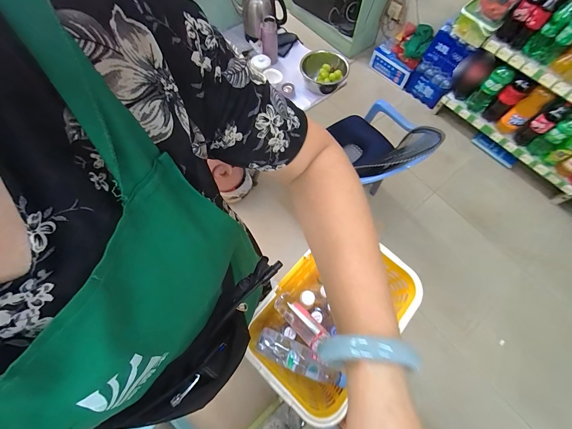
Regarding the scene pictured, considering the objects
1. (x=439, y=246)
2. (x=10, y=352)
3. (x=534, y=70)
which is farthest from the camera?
(x=439, y=246)

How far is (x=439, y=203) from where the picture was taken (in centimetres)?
160.0

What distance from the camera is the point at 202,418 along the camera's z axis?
1.080 metres

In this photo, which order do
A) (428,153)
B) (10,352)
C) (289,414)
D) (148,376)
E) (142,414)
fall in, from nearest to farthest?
(10,352) → (148,376) → (142,414) → (428,153) → (289,414)

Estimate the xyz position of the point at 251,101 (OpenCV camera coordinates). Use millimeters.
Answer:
(-28, -93, 210)

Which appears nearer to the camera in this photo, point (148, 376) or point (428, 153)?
point (148, 376)

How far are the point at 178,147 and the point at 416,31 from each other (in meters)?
2.012

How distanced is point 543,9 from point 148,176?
173.9 centimetres

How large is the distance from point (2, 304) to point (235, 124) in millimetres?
188

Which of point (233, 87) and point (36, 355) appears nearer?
point (36, 355)

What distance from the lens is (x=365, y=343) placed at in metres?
0.156

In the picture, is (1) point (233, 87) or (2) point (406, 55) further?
(2) point (406, 55)

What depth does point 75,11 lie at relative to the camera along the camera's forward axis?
13.6cm

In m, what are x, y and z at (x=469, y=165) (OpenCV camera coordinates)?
(1.157, -0.311, 1.615)

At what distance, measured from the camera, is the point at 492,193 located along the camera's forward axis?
157.7cm

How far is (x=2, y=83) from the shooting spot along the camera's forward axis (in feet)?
0.403

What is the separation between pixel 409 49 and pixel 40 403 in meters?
2.118

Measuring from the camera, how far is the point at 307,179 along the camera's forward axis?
25.8 cm

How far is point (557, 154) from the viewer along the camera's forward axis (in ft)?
4.498

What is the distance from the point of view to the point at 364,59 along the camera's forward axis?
1938 mm

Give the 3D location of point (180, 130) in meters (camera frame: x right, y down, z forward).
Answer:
(-0.076, -0.061, 0.184)

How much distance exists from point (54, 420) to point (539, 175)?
83.45 inches

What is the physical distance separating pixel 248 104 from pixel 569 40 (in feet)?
5.601
